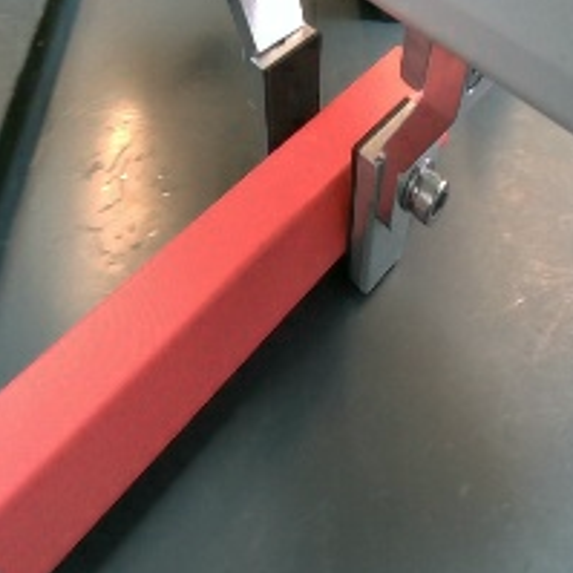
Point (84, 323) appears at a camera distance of 4 inches.
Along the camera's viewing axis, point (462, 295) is 5 inches out.
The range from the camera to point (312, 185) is 5 inches.
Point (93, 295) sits 6 inches from the camera.
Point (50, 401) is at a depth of 4 inches.
